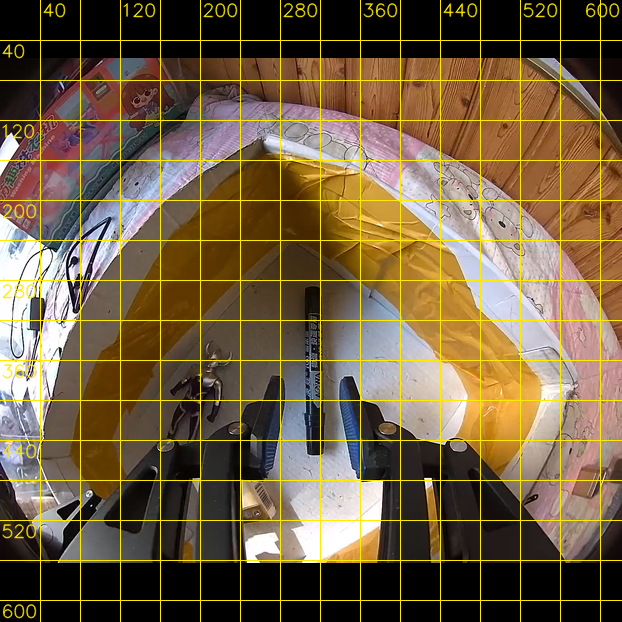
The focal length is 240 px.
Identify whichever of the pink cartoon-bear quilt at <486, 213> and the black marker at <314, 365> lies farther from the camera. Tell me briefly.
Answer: The pink cartoon-bear quilt is further.
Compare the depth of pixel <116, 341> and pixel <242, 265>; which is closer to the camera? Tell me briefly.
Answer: Pixel <116, 341> is nearer the lens.
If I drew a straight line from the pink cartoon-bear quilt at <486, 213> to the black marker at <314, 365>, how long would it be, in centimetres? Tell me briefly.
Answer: About 27.6 cm.
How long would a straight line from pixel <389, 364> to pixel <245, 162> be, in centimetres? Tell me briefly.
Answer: Roughly 17.7 cm in a straight line.
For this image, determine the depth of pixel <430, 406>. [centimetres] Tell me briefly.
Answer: Approximately 17.2 cm.
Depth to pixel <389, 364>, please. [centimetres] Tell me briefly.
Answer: About 18.5 cm from the camera.
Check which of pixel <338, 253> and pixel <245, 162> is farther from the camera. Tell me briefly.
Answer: That's pixel <338, 253>.
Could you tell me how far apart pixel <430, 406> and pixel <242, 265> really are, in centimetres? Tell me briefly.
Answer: Best guess: 19.5 cm.
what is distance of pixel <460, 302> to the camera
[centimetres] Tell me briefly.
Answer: The depth is 10.9 cm.
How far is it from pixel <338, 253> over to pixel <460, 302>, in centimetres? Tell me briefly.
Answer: My estimate is 9.3 cm.
